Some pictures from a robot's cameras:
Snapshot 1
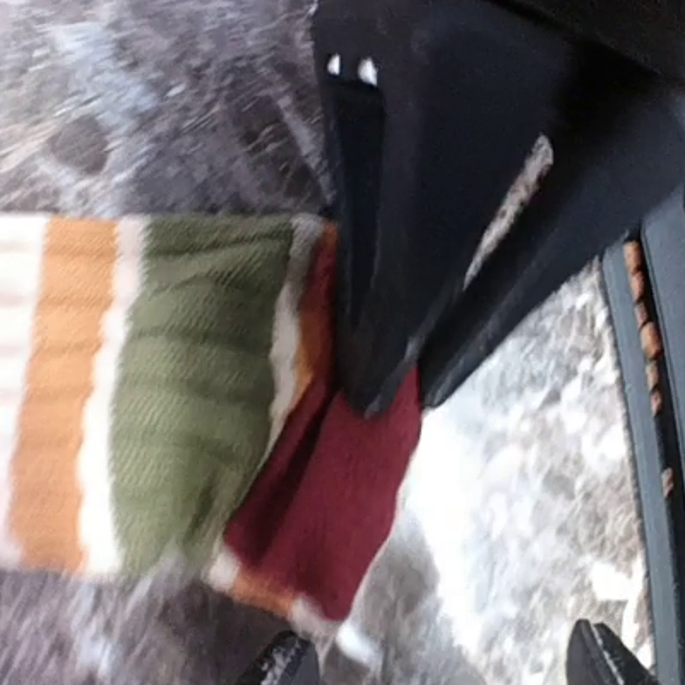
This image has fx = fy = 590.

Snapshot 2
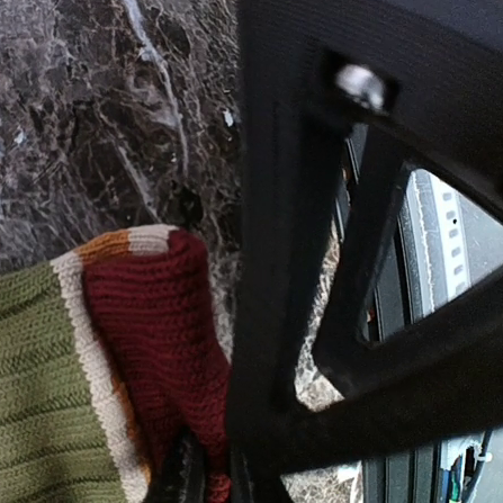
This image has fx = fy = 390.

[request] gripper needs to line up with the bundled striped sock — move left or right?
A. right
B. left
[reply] B.
